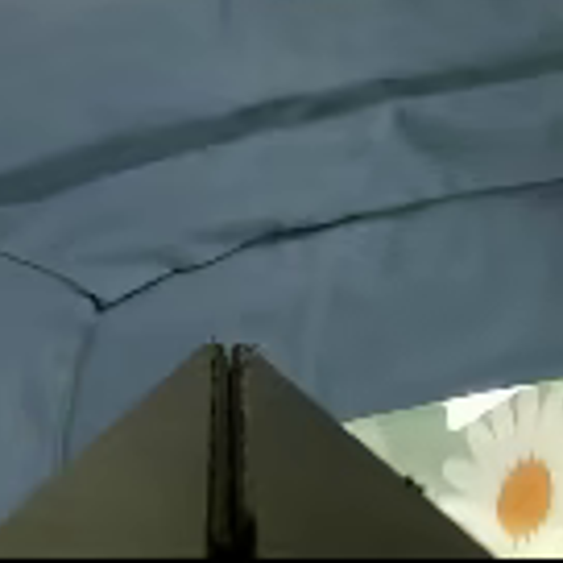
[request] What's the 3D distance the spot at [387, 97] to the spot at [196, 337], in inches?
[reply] 5 inches
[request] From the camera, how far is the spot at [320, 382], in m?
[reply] 0.39 metres
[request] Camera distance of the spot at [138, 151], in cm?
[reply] 33 centimetres
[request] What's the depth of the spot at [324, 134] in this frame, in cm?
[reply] 37 centimetres
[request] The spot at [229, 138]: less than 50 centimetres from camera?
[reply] yep
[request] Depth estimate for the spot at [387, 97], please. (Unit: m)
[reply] 0.39 metres
